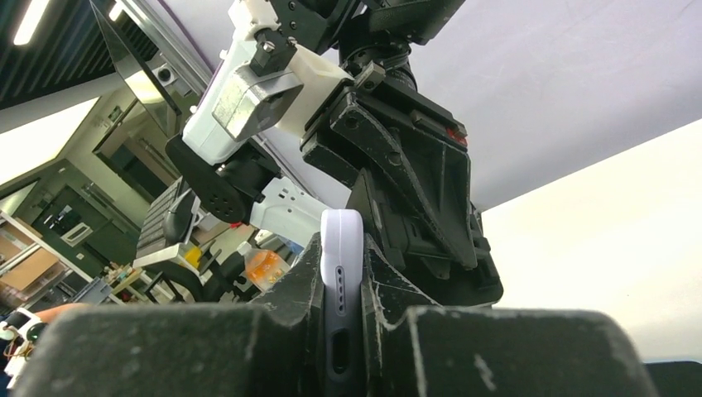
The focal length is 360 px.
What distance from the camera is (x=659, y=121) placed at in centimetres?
57.3

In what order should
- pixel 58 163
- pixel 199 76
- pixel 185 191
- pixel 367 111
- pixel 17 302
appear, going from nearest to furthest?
pixel 367 111
pixel 185 191
pixel 199 76
pixel 17 302
pixel 58 163

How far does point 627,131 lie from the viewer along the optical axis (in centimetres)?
59.3

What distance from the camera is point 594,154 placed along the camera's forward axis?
624 millimetres

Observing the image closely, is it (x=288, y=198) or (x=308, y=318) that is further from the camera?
(x=288, y=198)

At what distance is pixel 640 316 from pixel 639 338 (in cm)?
2.6

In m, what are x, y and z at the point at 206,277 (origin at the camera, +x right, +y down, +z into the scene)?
(-1.189, 0.649, 2.974)

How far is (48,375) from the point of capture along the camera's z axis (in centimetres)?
3.1

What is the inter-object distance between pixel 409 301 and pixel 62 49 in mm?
4292

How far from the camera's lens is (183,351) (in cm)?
3.2

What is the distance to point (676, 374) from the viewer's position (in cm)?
30.8

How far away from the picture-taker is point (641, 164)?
20.42 inches

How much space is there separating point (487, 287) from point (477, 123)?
489mm

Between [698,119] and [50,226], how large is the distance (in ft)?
17.376

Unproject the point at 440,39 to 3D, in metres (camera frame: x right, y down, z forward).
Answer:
(0.151, -0.264, 0.586)

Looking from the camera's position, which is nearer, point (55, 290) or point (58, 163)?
point (55, 290)

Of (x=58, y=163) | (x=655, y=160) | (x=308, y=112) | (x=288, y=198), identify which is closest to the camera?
(x=308, y=112)

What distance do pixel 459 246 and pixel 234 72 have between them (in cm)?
15.9

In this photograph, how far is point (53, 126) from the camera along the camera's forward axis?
12.204ft

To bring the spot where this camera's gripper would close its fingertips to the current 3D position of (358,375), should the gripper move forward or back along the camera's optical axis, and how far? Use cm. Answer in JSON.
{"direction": "back", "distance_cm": 6.7}

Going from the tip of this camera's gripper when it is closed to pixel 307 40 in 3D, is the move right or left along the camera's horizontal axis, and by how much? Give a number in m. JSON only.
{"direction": "left", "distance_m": 0.029}

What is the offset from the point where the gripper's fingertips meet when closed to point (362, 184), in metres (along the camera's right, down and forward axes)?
(0.010, -0.026, 0.069)

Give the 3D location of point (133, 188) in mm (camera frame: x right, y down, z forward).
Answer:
(-2731, -137, 4506)

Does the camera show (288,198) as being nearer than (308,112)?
No

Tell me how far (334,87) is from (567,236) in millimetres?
449

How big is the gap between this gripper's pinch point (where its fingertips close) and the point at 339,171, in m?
0.088

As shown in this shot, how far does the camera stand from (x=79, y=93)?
3747 mm
